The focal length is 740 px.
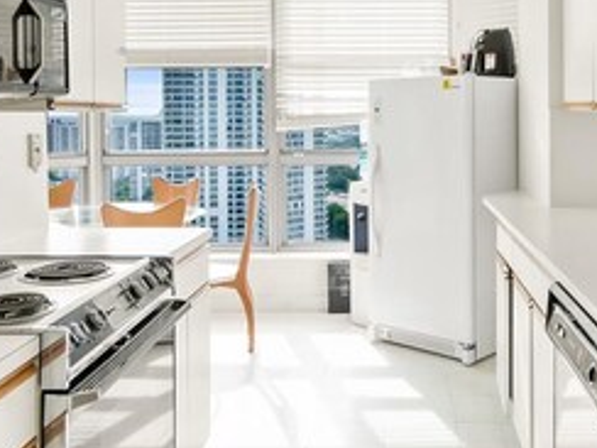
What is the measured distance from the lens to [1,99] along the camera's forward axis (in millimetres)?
2009

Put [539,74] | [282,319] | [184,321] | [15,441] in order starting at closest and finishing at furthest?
[15,441] < [184,321] < [539,74] < [282,319]

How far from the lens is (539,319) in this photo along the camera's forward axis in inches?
96.6

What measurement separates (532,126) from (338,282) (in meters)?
2.00

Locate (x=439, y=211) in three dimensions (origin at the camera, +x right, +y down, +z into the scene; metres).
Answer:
(0.81, -0.08, 4.16)

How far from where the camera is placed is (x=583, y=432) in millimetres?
1854

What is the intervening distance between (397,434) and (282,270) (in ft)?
7.31

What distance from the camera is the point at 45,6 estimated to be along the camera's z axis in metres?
1.99

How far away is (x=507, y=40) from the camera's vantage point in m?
4.22

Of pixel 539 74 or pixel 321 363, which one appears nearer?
pixel 539 74

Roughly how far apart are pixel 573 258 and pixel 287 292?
133 inches

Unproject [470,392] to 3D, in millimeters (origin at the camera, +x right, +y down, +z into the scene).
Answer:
(882, 838, 3733)

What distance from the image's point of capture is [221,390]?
3.96 metres

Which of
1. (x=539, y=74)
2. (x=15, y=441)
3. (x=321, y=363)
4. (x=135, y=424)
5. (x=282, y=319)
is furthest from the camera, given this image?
(x=282, y=319)

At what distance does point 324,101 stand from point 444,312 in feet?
6.19

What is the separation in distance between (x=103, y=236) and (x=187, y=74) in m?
2.79

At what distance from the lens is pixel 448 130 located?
4043 mm

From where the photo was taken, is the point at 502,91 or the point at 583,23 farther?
the point at 502,91

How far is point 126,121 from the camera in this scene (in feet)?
18.4

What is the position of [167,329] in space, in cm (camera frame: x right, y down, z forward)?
(-38, 31, 233)

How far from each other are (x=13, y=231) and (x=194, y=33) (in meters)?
2.85

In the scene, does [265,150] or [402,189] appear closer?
[402,189]

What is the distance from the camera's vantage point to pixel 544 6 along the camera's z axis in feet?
11.0
